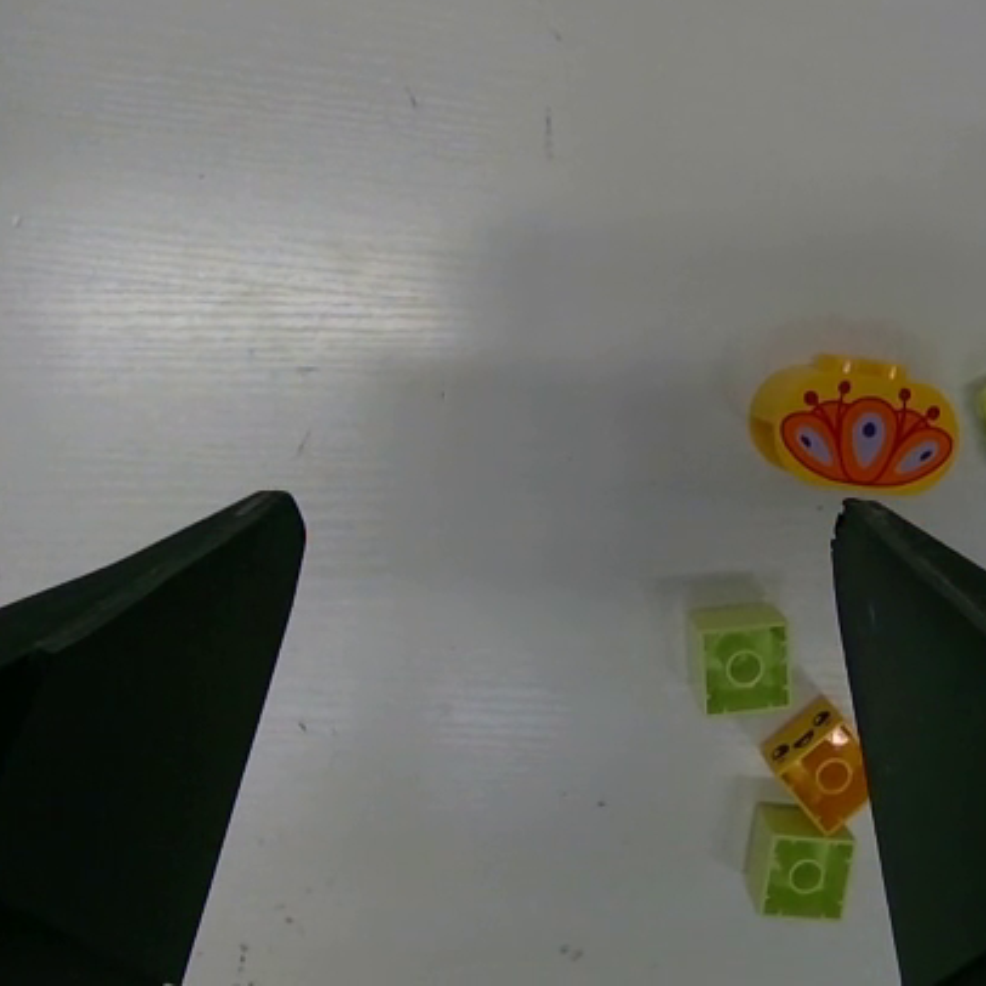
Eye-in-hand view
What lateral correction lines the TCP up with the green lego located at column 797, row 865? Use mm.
right by 79 millimetres

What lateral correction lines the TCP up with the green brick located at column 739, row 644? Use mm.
right by 57 millimetres

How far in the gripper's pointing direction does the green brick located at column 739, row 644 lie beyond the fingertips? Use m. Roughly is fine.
0.06 metres

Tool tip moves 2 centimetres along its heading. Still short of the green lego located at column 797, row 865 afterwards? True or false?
false

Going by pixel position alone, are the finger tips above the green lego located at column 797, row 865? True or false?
true

